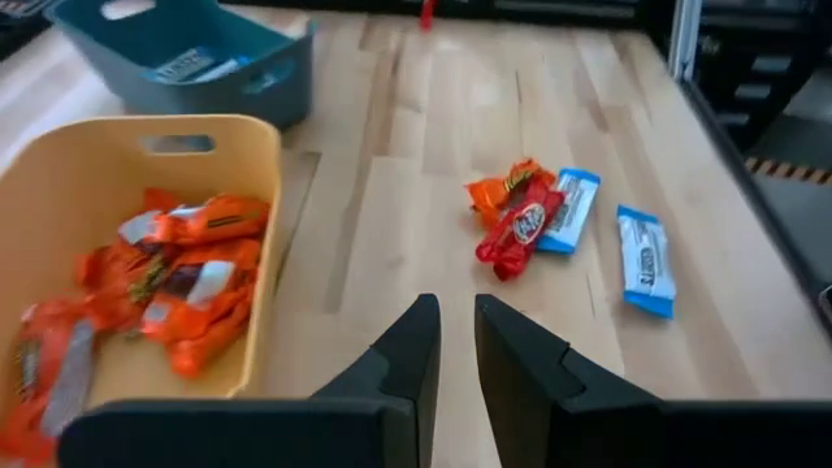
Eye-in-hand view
Q: To centre the single bar at x=648, y=260 in a zoomed-in view, which direction should the view window pan, right or left?
A. right
B. left
A: A. right
Q: With pixel x increasing to the right, is the yellow bin at x=195, y=130's x-coordinate minus the image centre's x positive or negative?
A. positive
B. negative
A: B. negative
Q: Which direction in the picture, left or right, would the single bar at x=648, y=260 travel if it were pushed directly away from the gripper?
A. left
B. right
A: B. right
Q: A hand reaching in from which edge of the photo is more likely to knock the yellow bin at x=195, y=130, right or left?
A. left
B. right
A: A. left
